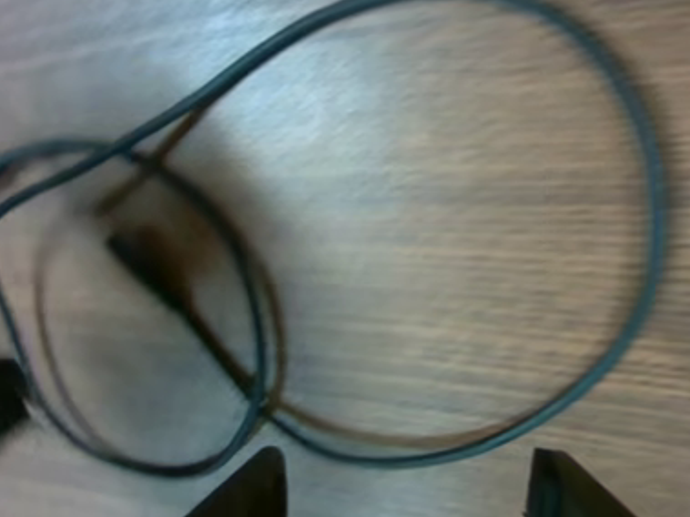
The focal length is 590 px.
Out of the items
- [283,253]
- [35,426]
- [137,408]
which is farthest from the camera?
[35,426]

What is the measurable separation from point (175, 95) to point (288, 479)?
14.4 centimetres

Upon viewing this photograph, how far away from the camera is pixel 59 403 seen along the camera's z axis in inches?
10.88

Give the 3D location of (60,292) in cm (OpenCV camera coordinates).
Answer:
(-11.4, 1.4, 25.5)

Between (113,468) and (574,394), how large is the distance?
205mm

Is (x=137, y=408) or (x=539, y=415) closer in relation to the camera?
(x=539, y=415)

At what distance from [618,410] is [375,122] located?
10.9 centimetres

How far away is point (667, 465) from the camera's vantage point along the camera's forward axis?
16.0cm

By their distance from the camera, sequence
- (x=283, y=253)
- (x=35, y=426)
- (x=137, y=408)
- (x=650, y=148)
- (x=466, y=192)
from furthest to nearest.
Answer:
(x=35, y=426) → (x=137, y=408) → (x=283, y=253) → (x=466, y=192) → (x=650, y=148)

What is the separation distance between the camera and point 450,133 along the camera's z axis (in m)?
0.164

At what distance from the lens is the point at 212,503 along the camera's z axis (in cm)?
7.5

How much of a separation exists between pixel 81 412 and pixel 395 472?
0.486 ft

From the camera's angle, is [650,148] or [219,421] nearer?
[650,148]

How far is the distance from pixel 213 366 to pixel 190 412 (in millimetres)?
26

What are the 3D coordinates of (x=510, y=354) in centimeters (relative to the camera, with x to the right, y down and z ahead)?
(5.0, 2.9, 17.3)

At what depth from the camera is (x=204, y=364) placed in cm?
23.0

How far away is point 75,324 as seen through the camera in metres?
0.257

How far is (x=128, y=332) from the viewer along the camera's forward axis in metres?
0.244

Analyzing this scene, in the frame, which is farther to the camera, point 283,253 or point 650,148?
point 283,253

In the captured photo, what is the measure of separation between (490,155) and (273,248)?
0.262 ft

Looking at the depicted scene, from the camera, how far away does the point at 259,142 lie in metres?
0.193

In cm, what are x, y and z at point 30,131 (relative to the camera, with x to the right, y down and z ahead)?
(-11.7, -4.8, 23.8)

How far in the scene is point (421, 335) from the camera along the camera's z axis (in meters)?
0.185
